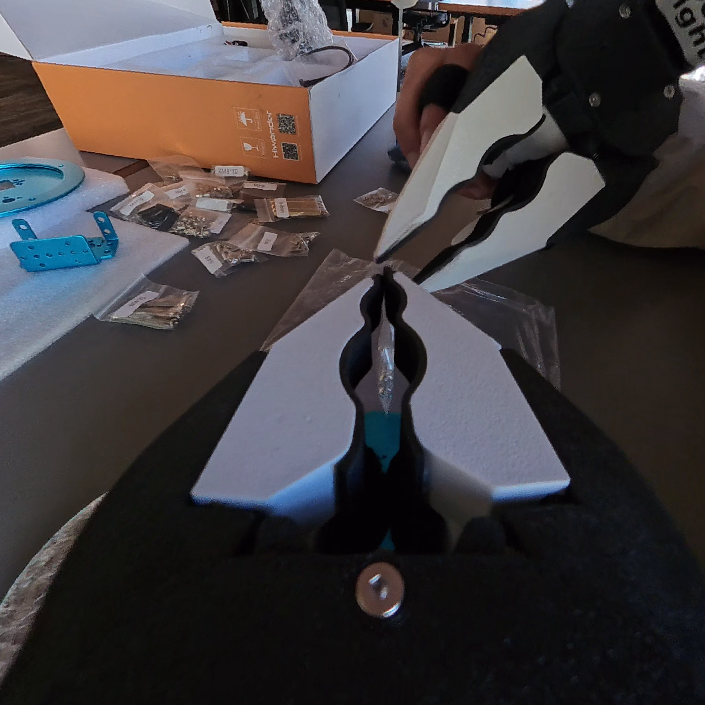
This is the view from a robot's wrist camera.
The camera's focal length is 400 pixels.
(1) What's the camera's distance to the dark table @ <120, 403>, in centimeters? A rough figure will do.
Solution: 22 cm.
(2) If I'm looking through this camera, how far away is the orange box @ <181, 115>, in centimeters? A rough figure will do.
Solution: 38 cm.
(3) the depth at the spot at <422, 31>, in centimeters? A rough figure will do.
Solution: 356 cm.
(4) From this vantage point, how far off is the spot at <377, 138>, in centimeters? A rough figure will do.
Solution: 48 cm.
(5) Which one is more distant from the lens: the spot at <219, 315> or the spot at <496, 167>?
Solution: The spot at <219, 315>.
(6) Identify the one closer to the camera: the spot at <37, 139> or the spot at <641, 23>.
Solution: The spot at <641, 23>.
